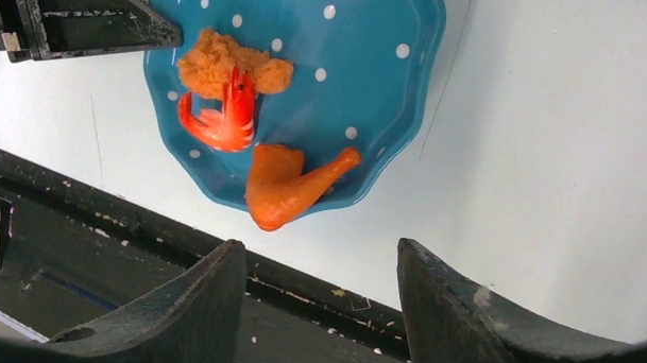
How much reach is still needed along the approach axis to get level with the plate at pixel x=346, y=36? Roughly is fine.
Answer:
0.16 m
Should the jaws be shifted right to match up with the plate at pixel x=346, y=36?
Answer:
yes
